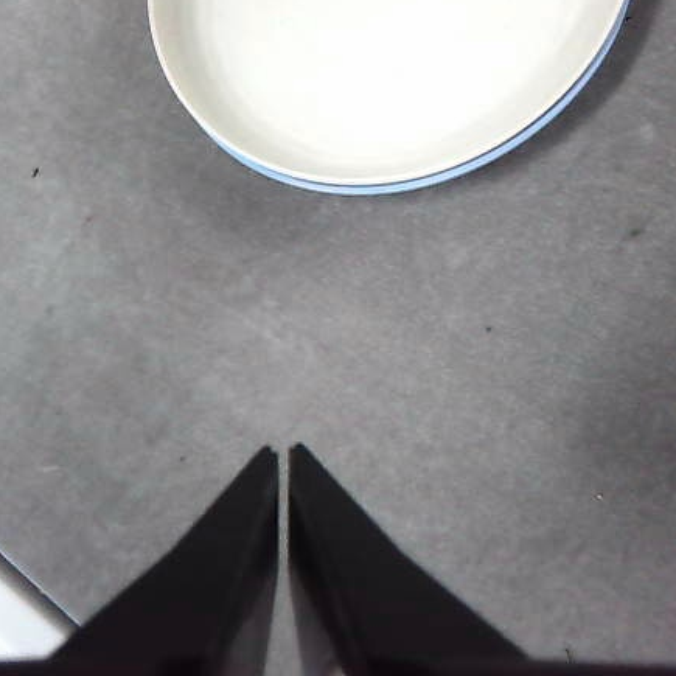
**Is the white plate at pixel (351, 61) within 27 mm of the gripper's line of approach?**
No

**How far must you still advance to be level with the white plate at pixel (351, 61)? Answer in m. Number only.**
0.225

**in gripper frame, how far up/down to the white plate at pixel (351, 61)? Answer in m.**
0.059 up

